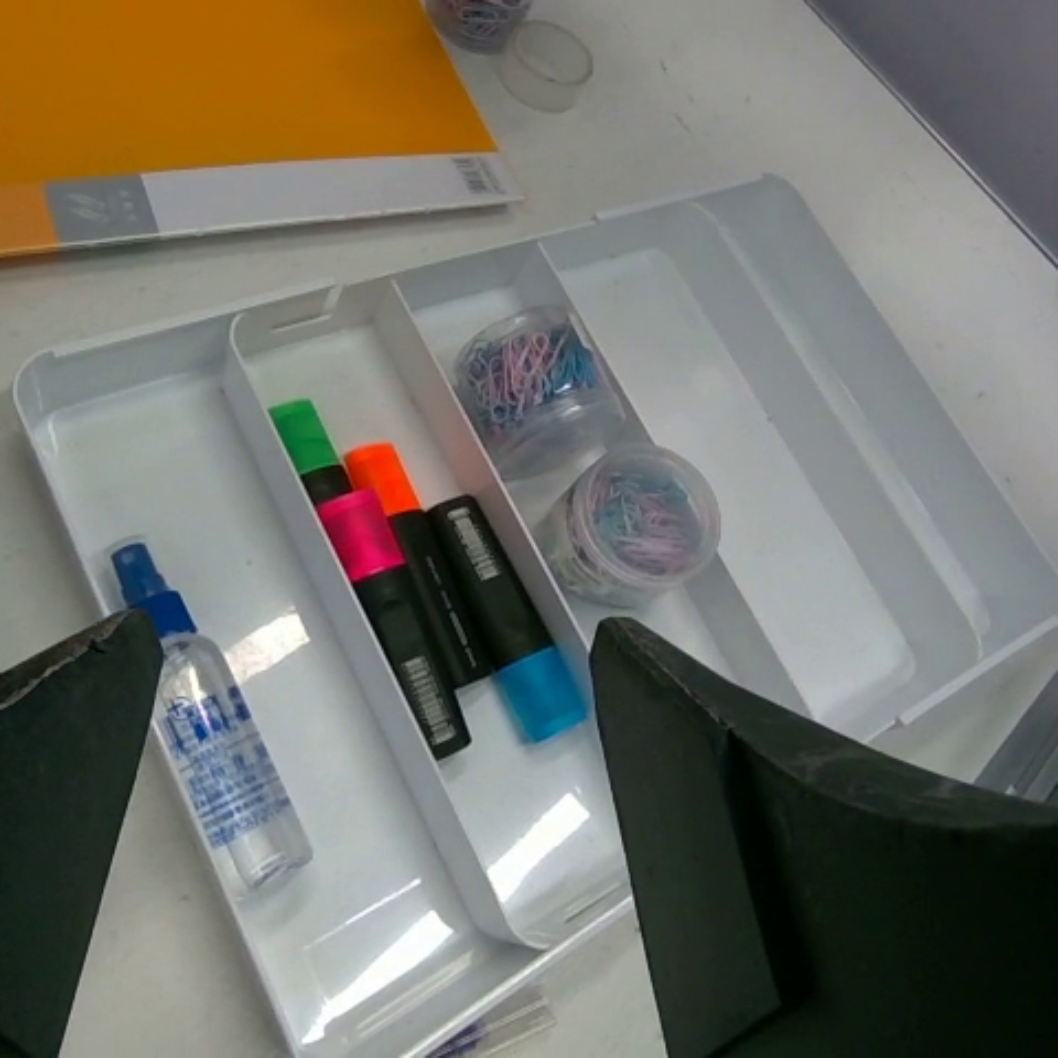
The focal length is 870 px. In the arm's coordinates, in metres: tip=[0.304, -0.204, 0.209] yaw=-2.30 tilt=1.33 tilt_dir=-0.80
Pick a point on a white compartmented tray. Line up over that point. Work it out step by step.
White compartmented tray: at (876, 574)
Where the gripper would land: (250, 781)
Error right in the picture ≈ 0.299 m
Error up in the picture ≈ 0.116 m
Picture right, in the arm's axes = (cos(yaw), sin(yaw)) = (cos(-2.30), sin(-2.30)) = (-0.666, -0.746)
Picture up, in the arm's axes = (-sin(yaw), cos(yaw)) = (0.746, -0.666)
Move = error right × picture right + error up × picture up = 0.299 × (-0.666, -0.746) + 0.116 × (0.746, -0.666) = (-0.113, -0.300) m
Goal = tip + move = (0.304, -0.204) + (-0.113, -0.300) = (0.191, -0.504) m
Distance to move = √((-0.113)² + (-0.300)²) = 0.321 m
Lined up already (within 0.02 m)? 0.321 ≥ 0.02, so no
